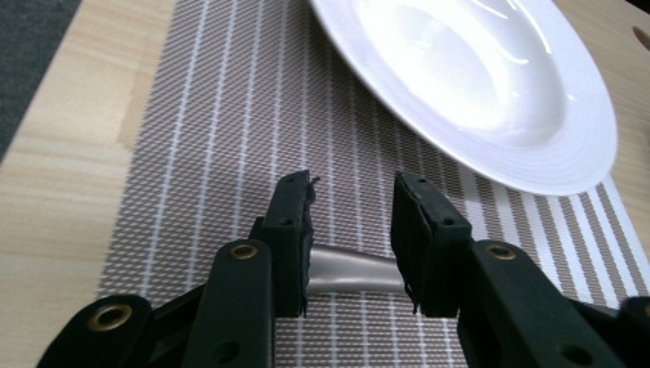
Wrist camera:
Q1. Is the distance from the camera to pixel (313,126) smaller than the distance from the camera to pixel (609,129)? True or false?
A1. True

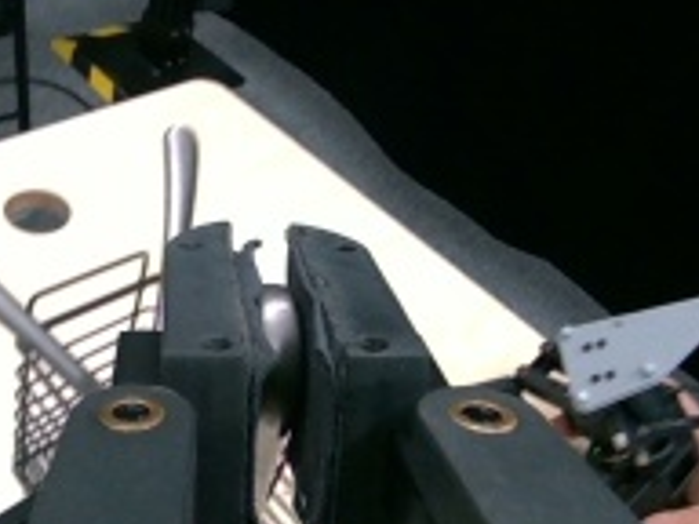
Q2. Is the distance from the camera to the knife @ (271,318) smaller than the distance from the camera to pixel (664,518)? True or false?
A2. True

